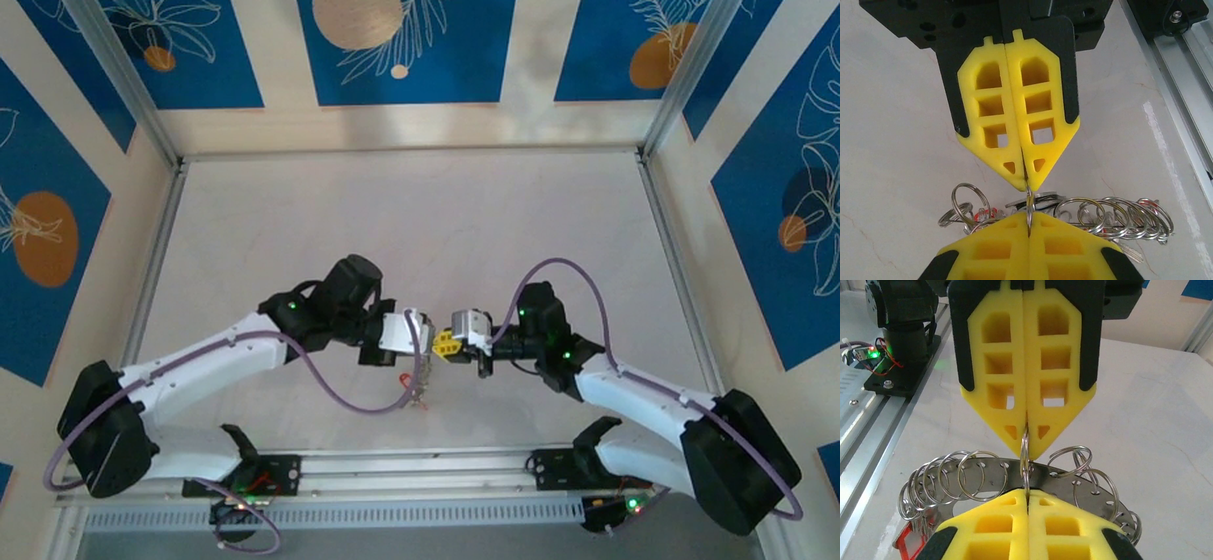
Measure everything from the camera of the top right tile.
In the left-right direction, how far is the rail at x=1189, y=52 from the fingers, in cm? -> right: 18.4 centimetres
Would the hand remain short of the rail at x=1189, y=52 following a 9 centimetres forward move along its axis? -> yes
